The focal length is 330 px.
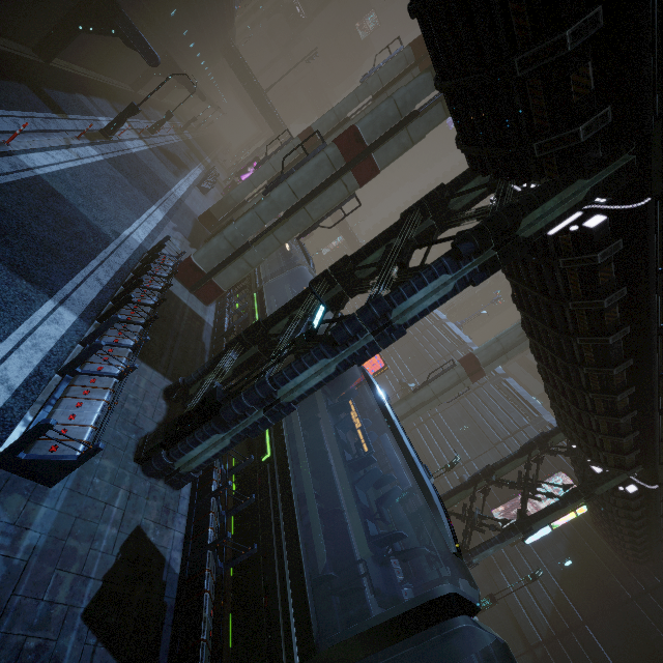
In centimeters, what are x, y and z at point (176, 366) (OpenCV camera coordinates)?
(-520, 117, 1114)

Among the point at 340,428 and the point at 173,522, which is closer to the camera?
the point at 173,522

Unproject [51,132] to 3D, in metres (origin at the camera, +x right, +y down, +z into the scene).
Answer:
(-11.48, -8.17, 13.58)

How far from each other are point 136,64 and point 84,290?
104ft

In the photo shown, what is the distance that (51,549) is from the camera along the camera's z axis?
5320mm

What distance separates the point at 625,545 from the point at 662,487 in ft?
25.3

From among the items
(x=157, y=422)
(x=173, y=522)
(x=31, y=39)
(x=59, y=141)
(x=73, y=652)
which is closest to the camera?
(x=73, y=652)

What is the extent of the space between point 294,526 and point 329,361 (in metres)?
4.09

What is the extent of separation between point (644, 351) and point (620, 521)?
13954mm

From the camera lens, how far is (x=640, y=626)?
19047 millimetres

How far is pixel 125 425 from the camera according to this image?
26.2ft

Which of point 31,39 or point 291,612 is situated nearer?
point 291,612

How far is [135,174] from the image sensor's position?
18750 millimetres

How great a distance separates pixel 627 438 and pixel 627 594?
56.8ft

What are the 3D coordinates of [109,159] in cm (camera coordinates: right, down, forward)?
(-1135, -881, 1694)

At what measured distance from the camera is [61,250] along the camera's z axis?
9781 millimetres

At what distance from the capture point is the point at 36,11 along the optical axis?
1541 cm

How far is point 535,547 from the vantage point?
24156 millimetres

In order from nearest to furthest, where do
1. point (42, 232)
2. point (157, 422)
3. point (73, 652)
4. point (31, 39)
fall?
point (73, 652) < point (157, 422) < point (42, 232) < point (31, 39)

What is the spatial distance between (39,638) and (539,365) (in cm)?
1479

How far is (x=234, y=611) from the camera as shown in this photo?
7.46 meters

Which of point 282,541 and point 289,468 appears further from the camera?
point 289,468

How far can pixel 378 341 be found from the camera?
7137mm
